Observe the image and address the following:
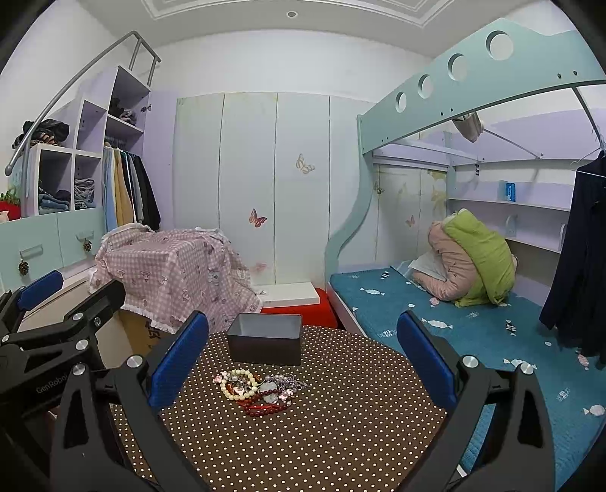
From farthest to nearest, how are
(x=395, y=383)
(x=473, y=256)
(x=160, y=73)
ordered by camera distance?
(x=160, y=73), (x=473, y=256), (x=395, y=383)

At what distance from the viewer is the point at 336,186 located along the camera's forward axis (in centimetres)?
166.1

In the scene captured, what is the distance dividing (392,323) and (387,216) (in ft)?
3.168

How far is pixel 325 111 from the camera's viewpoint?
1.537 m

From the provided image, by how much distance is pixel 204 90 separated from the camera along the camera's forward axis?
136.6 cm

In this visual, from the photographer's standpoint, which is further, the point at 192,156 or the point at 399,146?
the point at 399,146

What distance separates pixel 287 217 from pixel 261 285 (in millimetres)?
538

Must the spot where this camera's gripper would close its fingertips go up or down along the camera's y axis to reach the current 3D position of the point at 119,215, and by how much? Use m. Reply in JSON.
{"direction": "up", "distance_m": 0.207}

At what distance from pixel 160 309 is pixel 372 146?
4.987 ft

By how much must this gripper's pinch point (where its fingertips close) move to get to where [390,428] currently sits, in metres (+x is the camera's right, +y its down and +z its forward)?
(0.125, 0.226, 0.113)

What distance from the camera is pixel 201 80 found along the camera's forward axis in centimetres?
134.1

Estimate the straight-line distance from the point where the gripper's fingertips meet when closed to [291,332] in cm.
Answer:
31.7

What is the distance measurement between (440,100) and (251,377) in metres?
1.097

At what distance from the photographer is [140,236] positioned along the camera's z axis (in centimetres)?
114.3

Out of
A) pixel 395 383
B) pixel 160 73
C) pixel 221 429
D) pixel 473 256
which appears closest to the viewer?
pixel 221 429

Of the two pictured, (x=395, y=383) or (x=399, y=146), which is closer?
(x=395, y=383)

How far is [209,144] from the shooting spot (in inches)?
57.70

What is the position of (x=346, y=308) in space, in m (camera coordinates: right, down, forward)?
(0.253, 0.356, 1.308)

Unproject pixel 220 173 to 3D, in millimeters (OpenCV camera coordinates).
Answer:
(-577, -519, 1522)

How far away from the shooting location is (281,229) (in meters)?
1.669

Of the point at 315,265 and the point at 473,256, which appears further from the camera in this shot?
the point at 315,265

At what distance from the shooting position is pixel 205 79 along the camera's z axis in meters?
1.345

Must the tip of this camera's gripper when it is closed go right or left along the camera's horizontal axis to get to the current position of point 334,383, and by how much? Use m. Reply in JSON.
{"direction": "right", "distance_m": 0.054}

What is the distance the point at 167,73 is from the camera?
125.6cm

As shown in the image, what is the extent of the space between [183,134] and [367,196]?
1.452 meters

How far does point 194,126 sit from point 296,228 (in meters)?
1.089

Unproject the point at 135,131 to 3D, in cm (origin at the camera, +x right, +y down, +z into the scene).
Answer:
(-119.6, -82.0, 119.9)
